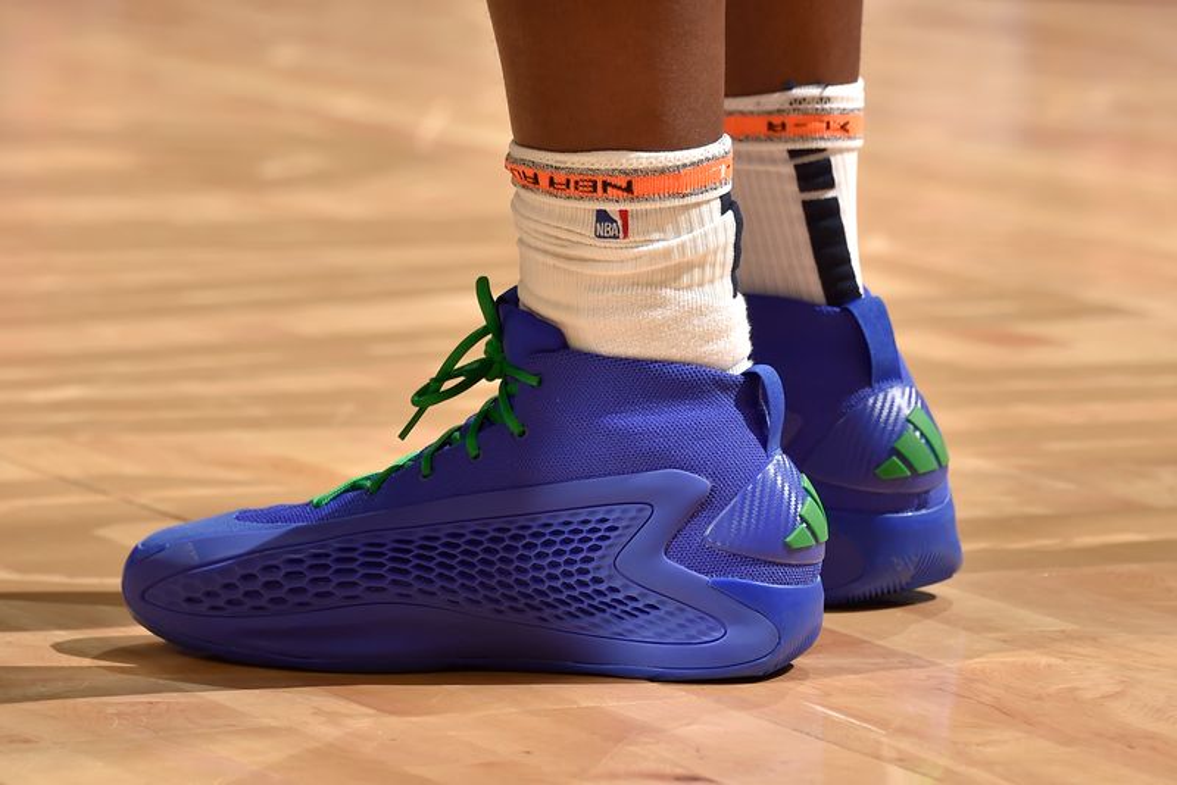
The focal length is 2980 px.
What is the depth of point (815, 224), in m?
1.500
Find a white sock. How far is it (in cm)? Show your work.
Location: (633, 252)
Edges: (509, 158), (748, 340)
Span in the image = √((748 − 509)² + (340 − 158)²) = 300 px
Real span ≈ 13.7 cm
Depth = focal length × real span ÷ span in the image = 2980 × 13.7 ÷ 300 = 136.1 cm
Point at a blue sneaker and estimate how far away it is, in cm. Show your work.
Location: (524, 531)
Edges: (124, 590), (812, 496)
Span in the image = √((812 − 124)² + (590 − 496)²) = 694 px
Real span ≈ 32.3 cm
Depth = focal length × real span ÷ span in the image = 2980 × 32.3 ÷ 694 = 138.7 cm
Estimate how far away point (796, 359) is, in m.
1.497
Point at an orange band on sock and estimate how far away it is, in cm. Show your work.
Location: (621, 181)
Edges: (512, 181), (730, 181)
Span in the image = 730 − 512 = 218 px
Real span ≈ 9.9 cm
Depth = focal length × real span ÷ span in the image = 2980 × 9.9 ÷ 218 = 135.3 cm
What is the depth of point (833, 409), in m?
1.490
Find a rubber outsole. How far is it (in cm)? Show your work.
Location: (459, 612)
Edges: (124, 588), (818, 600)
Span in the image = √((818 − 124)² + (600 − 588)²) = 694 px
Real span ≈ 32.5 cm
Depth = focal length × real span ÷ span in the image = 2980 × 32.5 ÷ 694 = 139.6 cm
